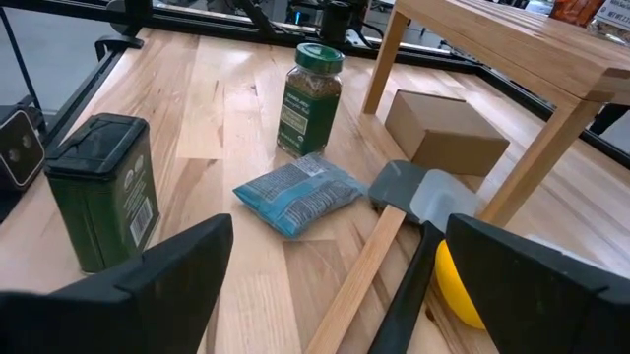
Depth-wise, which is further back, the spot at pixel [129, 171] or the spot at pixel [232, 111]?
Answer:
the spot at pixel [232, 111]
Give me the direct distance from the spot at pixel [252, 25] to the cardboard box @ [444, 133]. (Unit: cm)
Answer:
44.9 cm
